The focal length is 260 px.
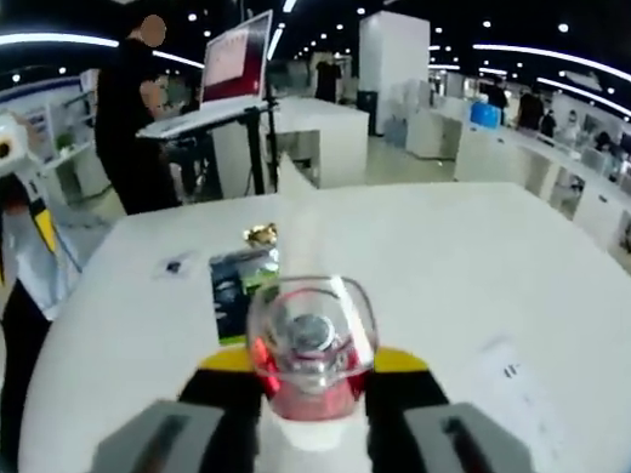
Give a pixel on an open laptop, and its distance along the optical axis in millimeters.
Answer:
(233,62), 546 millimeters

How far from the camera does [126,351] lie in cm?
21.1

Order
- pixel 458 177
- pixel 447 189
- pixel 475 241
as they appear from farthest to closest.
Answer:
pixel 458 177, pixel 447 189, pixel 475 241

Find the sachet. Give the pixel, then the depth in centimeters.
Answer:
[238,290], 30.3 centimeters

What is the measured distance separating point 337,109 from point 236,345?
90.21 inches

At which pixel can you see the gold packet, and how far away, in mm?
(261, 235), 405 mm

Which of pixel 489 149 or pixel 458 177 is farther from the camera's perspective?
pixel 458 177

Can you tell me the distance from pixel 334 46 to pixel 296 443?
5.94m

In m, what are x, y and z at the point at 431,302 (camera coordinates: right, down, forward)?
(0.141, 0.081, 0.281)

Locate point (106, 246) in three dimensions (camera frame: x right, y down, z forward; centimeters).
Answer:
(-42.4, 2.2, 38.7)

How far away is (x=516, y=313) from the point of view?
247mm

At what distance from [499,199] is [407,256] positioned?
1.363 ft

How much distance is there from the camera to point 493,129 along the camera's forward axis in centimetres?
223.4

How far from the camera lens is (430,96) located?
326.5cm

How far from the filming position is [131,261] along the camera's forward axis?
35.0 cm

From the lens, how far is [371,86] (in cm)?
417.0

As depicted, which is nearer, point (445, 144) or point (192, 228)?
point (192, 228)

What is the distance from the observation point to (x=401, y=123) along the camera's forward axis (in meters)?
3.88

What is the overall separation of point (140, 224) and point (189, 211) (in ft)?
0.40

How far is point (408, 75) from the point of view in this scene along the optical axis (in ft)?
12.57
